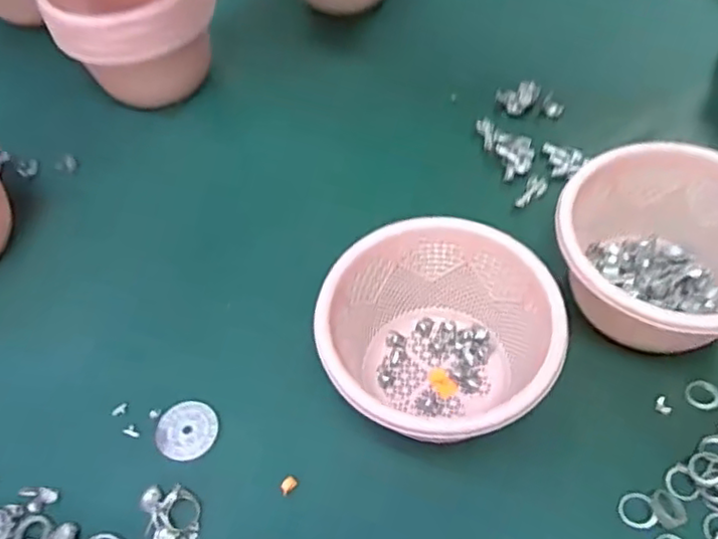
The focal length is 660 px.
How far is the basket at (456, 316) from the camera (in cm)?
44.1
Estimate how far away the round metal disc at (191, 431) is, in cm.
46.5
